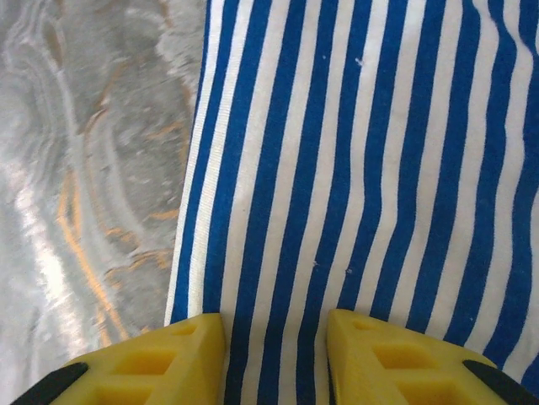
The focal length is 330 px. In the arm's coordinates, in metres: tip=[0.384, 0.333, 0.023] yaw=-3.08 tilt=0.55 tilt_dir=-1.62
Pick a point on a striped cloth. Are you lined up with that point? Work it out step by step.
Striped cloth: at (362, 179)
Spot straight below the gripper: (274, 327)
Gap right in the image ~ 0.024 m
Gap up in the image ~ 0.040 m
Image right, in the arm's axes = (cos(yaw), sin(yaw)) = (cos(-3.08), sin(-3.08)) = (-0.998, -0.062)
Image up, in the arm's axes = (-sin(yaw), cos(yaw)) = (0.062, -0.998)
Move = gap right * image right + gap up * image up = 0.024 * (-0.998, -0.062) + 0.040 * (0.062, -0.998) = (-0.021, -0.041) m
New position = tip + move = (0.384, 0.333) + (-0.021, -0.041) = (0.363, 0.292) m
Length of the move = sqrt((-0.021)**2 + (-0.041)**2) = 0.046 m
Lined up (within 0.02 m)? 0.046 >= 0.02, so no
